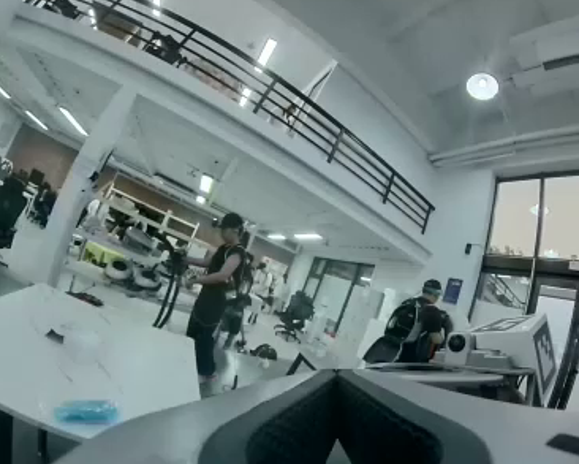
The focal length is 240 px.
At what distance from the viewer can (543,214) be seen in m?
2.681

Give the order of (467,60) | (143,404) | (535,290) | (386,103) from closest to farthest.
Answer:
(143,404) → (535,290) → (467,60) → (386,103)

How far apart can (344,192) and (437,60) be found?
10.085 feet

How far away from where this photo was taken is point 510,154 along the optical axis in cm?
309.3

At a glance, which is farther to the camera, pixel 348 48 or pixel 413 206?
pixel 413 206

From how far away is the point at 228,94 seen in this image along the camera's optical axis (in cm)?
307.8

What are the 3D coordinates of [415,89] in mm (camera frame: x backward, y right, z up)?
(-4005, 2368, 2907)

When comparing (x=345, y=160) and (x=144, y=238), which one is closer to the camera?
(x=144, y=238)

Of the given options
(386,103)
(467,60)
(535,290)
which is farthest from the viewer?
(386,103)

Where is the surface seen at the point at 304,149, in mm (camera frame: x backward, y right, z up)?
(-3121, 181, 1095)

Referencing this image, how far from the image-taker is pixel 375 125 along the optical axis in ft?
13.482

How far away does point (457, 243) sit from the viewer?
146.50 inches

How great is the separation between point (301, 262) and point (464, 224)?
12.825 ft

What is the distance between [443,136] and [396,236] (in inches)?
108.55

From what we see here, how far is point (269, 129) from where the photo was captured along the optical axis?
2932 millimetres

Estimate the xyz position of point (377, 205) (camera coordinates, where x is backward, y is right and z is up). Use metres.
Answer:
(-3.609, 1.375, 0.445)

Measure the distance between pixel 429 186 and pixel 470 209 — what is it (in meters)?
1.106

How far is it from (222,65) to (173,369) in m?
3.720

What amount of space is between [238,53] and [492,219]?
4999 mm

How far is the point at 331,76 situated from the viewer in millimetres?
3805

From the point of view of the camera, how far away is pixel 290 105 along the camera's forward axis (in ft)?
11.227

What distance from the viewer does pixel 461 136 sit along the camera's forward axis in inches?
164.69

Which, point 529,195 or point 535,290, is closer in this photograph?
point 535,290
